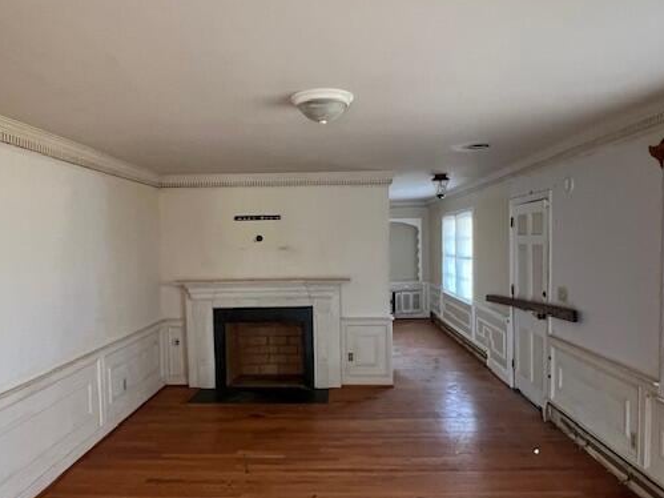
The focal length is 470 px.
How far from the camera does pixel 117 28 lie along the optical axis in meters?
1.64

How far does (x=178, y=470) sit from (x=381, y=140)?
9.18ft

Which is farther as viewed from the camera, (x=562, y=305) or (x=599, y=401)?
(x=562, y=305)

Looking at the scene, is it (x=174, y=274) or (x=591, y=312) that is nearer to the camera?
(x=591, y=312)

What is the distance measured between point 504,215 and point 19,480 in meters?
4.88

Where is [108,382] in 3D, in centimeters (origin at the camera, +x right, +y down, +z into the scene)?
(-188, 112, 393)

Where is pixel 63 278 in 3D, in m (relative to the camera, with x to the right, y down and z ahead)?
(-1.91, 0.21, 3.35)

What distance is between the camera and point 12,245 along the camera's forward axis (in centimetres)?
283

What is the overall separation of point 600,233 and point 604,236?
52 millimetres

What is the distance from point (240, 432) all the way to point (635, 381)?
116 inches

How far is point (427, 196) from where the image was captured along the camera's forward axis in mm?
8331

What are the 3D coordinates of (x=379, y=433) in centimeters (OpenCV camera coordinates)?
(40, 153, 388)

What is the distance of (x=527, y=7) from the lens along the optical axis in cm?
155

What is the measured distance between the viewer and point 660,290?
2.69 m

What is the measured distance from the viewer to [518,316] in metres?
4.92

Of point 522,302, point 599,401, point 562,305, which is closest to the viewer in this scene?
point 599,401

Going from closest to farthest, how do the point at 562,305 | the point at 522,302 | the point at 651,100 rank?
the point at 651,100 < the point at 562,305 < the point at 522,302

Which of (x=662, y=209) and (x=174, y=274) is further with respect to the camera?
(x=174, y=274)

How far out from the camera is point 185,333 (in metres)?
5.25

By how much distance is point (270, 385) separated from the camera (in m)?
5.27

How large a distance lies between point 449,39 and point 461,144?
2102mm

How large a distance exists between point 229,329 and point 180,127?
2.95 meters

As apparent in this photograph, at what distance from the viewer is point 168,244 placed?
17.4ft
